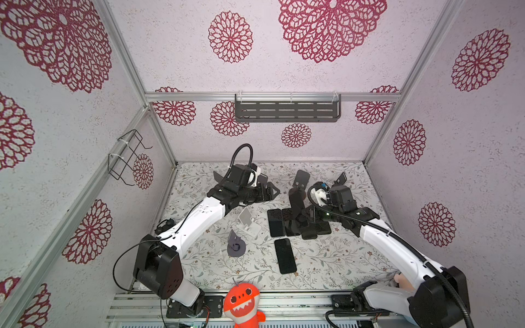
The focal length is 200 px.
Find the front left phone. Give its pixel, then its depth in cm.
(276, 226), 95.8 cm
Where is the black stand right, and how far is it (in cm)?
(342, 178), 103.5 cm
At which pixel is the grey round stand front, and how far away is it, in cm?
(236, 246), 84.9 cm
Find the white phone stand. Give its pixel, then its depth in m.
(248, 224), 0.931 m
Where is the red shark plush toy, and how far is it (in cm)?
(241, 298), 69.7 cm
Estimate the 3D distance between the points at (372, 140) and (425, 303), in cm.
94.5
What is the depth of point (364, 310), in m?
0.661
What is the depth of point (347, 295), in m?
0.773
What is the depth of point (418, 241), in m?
0.884
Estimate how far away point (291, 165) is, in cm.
122.7
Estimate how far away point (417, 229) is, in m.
0.877
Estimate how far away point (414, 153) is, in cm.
91.0
